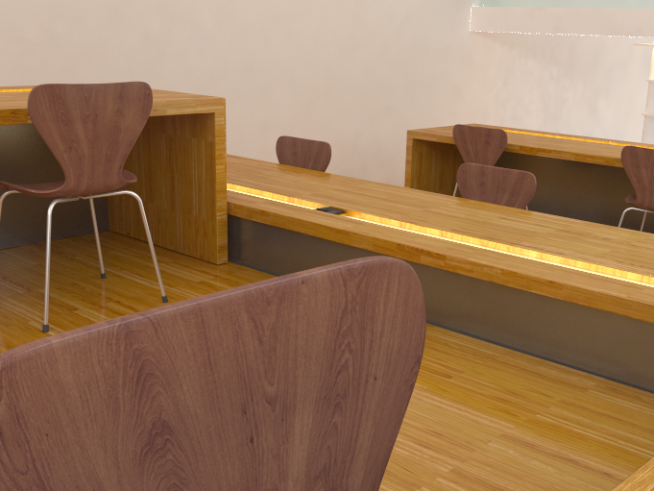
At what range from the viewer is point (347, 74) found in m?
7.11

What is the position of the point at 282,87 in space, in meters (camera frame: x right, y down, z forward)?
(-0.34, -1.21, 6.64)

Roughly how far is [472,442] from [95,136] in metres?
1.38

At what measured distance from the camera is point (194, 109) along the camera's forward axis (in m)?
2.97

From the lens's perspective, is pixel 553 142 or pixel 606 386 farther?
pixel 553 142

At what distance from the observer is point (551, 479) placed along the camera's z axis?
1.69 m

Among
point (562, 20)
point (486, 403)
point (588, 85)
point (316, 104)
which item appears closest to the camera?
point (486, 403)

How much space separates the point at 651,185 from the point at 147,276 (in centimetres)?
268

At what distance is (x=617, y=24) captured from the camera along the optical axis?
7.16m

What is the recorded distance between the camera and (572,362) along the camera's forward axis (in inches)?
89.4

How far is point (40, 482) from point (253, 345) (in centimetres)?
17

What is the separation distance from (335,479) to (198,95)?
2.61 meters

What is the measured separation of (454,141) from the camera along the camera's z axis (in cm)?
522

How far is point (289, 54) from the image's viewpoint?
6.62 m

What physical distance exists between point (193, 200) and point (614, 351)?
1678 millimetres

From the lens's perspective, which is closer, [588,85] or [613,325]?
[613,325]

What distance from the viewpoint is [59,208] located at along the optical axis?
3.48 metres

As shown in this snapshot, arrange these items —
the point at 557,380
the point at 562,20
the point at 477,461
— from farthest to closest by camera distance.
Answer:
the point at 562,20, the point at 557,380, the point at 477,461

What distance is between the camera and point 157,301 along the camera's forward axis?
2757mm

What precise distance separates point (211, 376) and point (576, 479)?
1.32m

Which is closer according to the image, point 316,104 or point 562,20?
point 316,104

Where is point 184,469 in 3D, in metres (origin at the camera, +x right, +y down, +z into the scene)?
(-0.09, 0.15, 0.55)

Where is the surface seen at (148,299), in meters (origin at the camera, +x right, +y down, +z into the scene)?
(-0.58, 0.17, 2.78)
